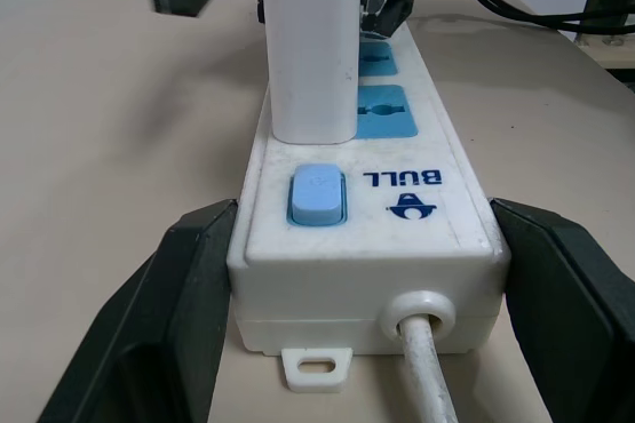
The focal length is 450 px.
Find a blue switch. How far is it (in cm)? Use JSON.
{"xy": [318, 193], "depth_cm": 9.8}
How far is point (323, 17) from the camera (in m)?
0.101
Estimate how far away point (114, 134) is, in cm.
18.5
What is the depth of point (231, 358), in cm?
10.7
